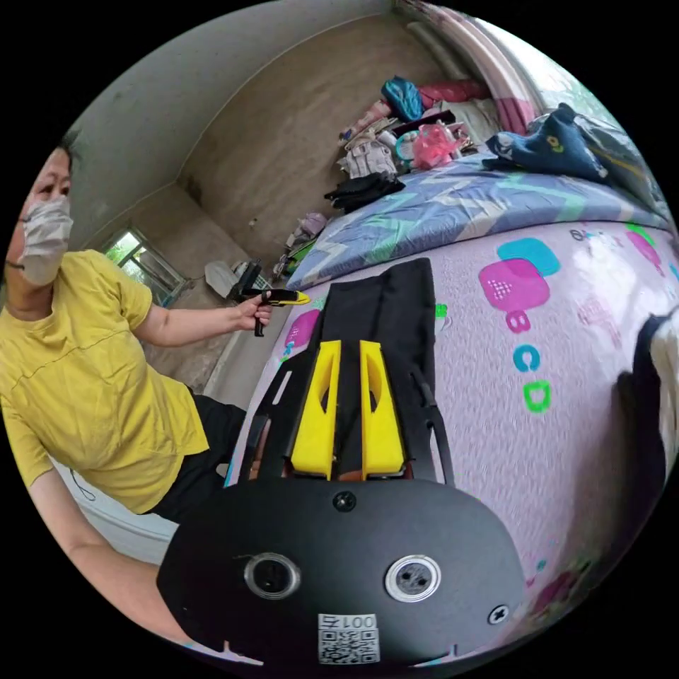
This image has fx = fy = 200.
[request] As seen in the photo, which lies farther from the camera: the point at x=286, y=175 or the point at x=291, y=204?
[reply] point at x=291, y=204
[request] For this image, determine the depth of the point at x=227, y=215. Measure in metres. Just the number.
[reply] 2.67
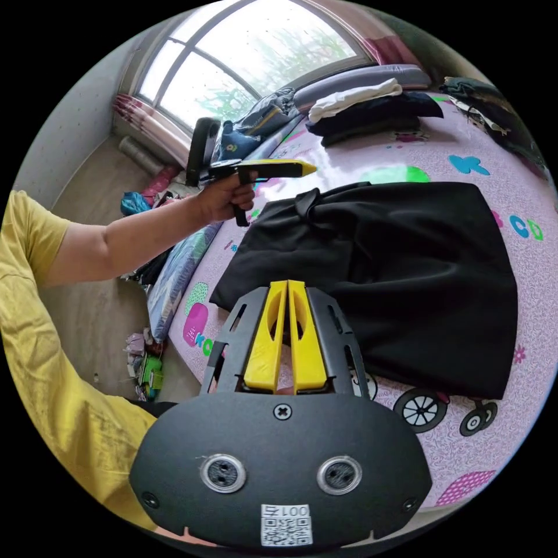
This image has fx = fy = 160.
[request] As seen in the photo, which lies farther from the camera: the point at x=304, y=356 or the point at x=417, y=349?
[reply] point at x=417, y=349
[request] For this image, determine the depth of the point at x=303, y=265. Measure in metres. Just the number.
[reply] 0.25
